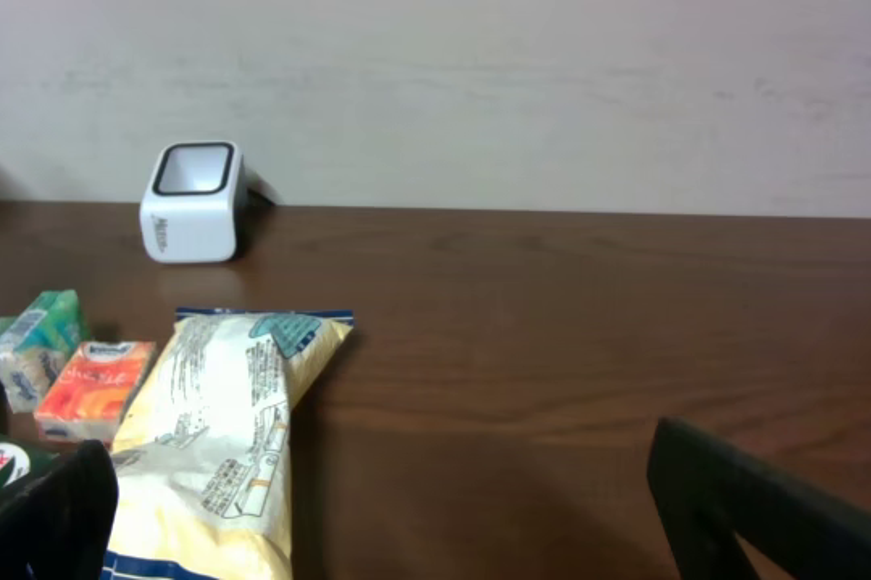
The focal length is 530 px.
How much does the wrist need to advance for the fingertips to be even with the teal packet located at 28,355?
Roughly 201 mm
Side of the chip bag located at 200,445 with respect to the end effector: left or right?
Left
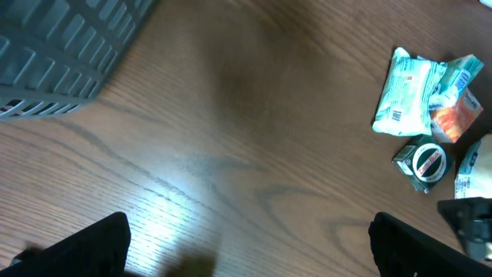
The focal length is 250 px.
How much does the wrist need to advance for the fingertips to be even with the teal packet located at 463,69?
Roughly 268 mm
Side of the teal packet located at 463,69 with respect to the end effector: left or right?
Right
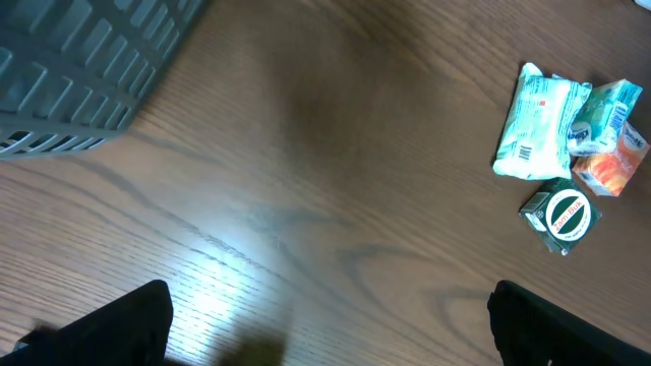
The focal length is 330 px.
How much does the wrist need to advance for the fingertips to be even with the orange packet located at 604,169?
Roughly 255 mm
Side of the orange packet located at 604,169 with respect to the end effector: left or right?
Right
